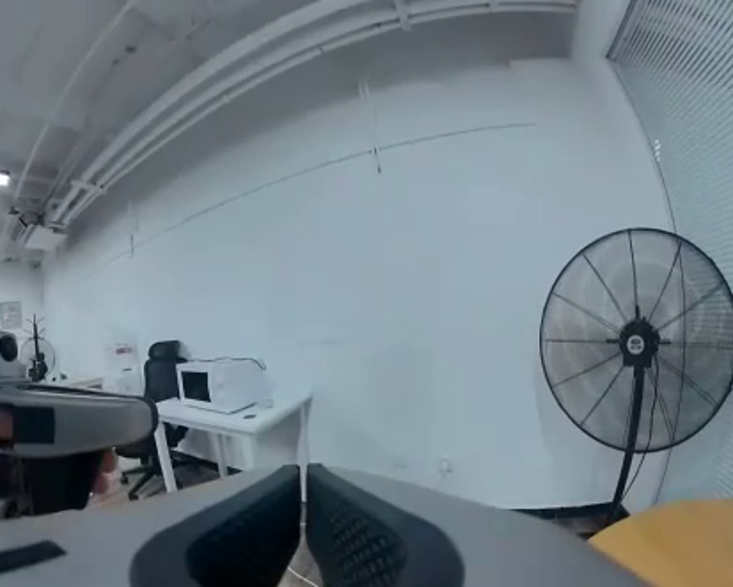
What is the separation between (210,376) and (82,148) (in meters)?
2.967

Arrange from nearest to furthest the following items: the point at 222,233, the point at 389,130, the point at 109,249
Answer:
the point at 389,130
the point at 222,233
the point at 109,249

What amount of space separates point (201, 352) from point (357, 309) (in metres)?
1.314

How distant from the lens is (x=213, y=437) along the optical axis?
1.739 meters

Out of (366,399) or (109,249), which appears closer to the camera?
(366,399)

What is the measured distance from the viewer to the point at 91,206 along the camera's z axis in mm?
2498

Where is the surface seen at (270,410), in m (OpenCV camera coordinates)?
(-0.479, 0.604, 1.238)

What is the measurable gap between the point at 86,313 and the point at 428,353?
411.6cm

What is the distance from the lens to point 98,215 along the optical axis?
2411mm

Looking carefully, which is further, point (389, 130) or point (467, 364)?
point (389, 130)

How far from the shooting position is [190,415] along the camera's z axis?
1136mm

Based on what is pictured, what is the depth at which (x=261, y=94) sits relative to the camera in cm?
185.0

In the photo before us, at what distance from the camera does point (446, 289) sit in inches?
57.39

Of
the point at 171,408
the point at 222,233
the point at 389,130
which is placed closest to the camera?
the point at 171,408

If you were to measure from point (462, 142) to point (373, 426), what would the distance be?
5.601ft

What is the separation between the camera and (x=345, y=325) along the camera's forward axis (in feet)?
5.148

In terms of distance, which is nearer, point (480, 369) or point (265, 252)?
point (480, 369)

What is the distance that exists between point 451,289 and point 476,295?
0.130 m

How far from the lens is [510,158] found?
55.73 inches

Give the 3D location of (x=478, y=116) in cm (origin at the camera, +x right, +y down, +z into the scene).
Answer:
(68.1, -103.0, 147.1)

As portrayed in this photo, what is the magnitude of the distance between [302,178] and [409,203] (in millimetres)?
704

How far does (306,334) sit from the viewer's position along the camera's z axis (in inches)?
63.76

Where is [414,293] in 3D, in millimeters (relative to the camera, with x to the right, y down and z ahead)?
(260, -2, 1494)
